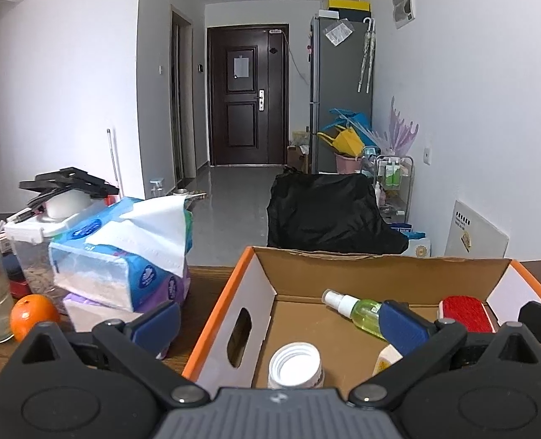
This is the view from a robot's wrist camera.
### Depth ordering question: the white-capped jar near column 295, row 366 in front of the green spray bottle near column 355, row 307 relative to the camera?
Yes.

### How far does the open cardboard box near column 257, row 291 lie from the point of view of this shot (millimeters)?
The camera is 320 mm from the open cardboard box near column 257, row 291.

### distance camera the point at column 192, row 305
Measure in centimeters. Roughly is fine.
36 cm.

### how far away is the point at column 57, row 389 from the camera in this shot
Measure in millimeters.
It's roughly 50 mm from the lens.

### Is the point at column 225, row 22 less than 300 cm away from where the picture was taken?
No.

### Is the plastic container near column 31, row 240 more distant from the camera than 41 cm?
No.

